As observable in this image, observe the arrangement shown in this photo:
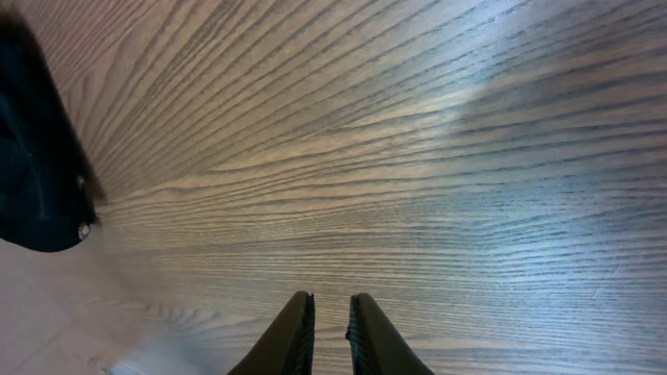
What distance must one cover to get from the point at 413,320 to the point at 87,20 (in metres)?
0.356

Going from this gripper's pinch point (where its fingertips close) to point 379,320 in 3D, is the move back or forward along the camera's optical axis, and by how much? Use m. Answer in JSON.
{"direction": "back", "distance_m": 0.022}

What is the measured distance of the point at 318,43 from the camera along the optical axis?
0.188 m

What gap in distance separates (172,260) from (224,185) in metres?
0.173

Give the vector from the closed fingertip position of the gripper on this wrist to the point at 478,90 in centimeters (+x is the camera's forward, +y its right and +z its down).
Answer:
(6.3, 7.0, -8.0)

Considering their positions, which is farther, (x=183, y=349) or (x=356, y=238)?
(x=183, y=349)

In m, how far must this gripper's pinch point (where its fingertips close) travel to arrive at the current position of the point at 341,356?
0.249

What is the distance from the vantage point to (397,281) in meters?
0.236

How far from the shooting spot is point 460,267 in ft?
0.674

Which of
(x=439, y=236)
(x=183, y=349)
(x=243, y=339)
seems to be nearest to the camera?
(x=439, y=236)

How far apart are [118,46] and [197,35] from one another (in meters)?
0.097

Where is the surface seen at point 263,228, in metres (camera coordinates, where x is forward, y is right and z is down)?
(0.284, -0.057, 0.036)

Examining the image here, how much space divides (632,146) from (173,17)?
0.887ft

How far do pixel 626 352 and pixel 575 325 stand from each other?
0.082ft

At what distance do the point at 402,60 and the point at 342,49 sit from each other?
0.113 feet

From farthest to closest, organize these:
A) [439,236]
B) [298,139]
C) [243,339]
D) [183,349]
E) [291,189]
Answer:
[183,349]
[243,339]
[291,189]
[298,139]
[439,236]

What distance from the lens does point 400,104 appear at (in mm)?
180

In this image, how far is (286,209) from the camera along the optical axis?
259 millimetres

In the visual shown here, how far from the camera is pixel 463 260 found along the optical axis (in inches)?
7.98

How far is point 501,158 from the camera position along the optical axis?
6.54 inches

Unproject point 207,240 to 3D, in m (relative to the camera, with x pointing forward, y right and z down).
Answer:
(0.335, -0.122, 0.054)

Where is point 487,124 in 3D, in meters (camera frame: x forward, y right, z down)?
(0.162, 0.076, -0.030)

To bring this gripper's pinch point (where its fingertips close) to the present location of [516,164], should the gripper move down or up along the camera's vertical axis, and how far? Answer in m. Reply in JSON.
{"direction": "up", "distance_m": 0.046}

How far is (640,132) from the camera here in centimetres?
13.6

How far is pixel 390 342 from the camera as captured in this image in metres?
0.063

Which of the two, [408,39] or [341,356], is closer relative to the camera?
[408,39]
